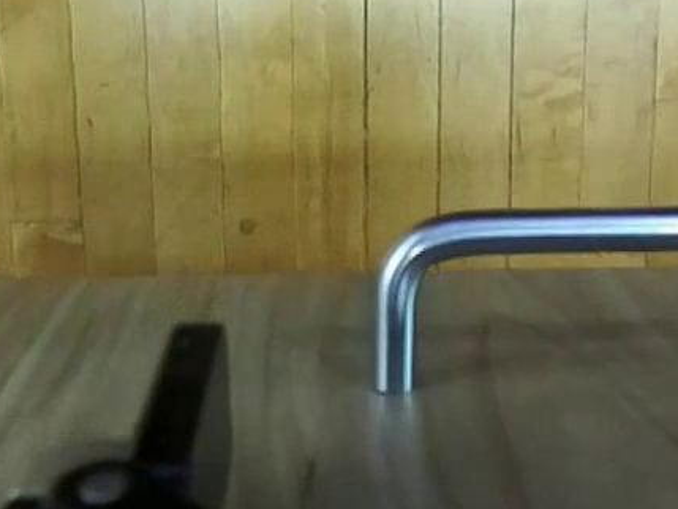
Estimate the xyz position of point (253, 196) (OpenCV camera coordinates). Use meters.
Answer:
(-0.067, -0.045, 0.897)

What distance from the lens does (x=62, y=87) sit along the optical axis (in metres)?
0.872

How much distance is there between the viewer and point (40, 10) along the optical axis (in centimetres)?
85.8

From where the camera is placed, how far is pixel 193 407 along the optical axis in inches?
5.21

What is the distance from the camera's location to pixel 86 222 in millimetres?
897

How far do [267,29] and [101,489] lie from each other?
2.548 feet

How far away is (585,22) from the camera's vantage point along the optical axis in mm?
876

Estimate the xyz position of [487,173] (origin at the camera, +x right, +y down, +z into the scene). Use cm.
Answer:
(11.5, -6.3, 90.2)

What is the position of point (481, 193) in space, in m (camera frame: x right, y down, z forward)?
(0.111, -0.048, 0.906)

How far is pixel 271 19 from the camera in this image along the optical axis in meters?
0.864

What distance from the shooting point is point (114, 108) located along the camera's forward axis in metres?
0.877

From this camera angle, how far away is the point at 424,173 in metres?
0.899

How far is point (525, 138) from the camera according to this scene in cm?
89.6
